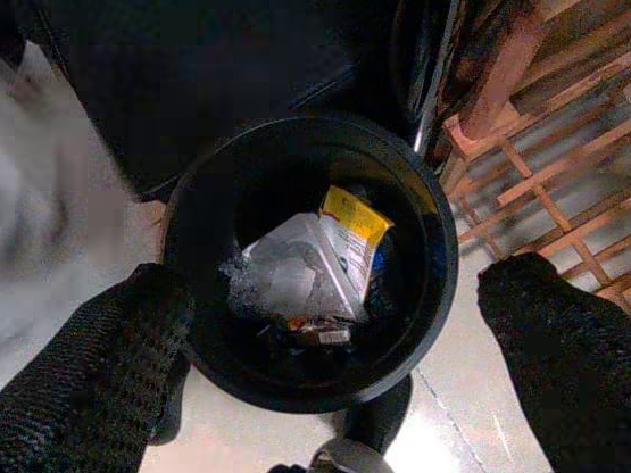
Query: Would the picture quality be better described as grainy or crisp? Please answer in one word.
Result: Grainy
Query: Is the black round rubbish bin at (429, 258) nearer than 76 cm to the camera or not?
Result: Yes.
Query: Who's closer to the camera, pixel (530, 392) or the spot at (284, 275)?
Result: Pixel (530, 392).
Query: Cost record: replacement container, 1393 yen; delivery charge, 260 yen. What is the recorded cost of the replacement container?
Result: The replacement container costs 1393 yen.
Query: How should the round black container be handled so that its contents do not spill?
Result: Keep it upright
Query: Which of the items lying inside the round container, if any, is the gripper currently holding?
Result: None of them
